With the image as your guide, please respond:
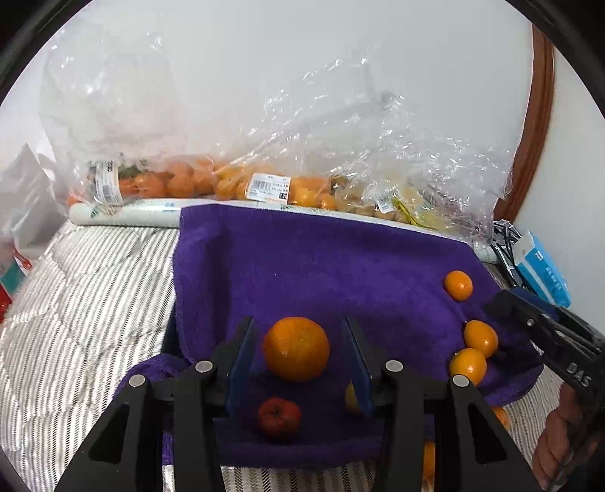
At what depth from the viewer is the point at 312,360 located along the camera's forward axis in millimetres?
126

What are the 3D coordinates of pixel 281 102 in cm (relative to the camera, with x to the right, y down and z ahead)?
(-2.2, -21.1, 25.4)

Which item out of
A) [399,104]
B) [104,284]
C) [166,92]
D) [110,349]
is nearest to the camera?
[110,349]

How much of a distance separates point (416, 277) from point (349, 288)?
90 millimetres

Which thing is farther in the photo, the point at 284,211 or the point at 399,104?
the point at 399,104

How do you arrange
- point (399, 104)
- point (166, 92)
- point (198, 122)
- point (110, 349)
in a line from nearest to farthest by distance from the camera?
point (110, 349), point (166, 92), point (198, 122), point (399, 104)

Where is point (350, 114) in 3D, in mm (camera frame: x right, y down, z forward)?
(75, -213, 279)

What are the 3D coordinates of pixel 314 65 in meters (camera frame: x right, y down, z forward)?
(0.020, -0.248, 0.213)

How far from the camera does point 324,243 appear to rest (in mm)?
235

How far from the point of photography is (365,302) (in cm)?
20.0

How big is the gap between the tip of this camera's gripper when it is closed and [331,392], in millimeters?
55

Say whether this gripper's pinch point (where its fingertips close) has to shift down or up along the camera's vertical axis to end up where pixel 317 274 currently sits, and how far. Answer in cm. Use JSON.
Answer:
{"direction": "up", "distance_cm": 2.4}

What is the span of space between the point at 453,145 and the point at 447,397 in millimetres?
367

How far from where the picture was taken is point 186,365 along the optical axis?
4.26 inches

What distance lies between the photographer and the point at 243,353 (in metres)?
0.090

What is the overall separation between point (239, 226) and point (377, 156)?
228 millimetres

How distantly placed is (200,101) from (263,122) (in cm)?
9.5

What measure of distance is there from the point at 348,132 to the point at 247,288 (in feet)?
0.851

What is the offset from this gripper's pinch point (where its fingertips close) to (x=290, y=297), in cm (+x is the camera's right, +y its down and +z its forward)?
(-0.7, -0.6, 6.0)

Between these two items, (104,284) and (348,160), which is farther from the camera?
(348,160)

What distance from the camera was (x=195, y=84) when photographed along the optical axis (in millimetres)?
215

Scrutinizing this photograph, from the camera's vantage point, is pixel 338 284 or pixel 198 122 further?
pixel 198 122

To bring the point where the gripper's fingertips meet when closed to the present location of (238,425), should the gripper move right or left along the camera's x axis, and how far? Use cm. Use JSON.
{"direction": "left", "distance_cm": 3.4}

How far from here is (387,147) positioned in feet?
0.973

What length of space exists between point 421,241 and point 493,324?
0.451 ft

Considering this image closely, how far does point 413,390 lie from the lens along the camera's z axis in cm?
6.1

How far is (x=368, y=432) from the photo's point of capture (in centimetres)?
11.4
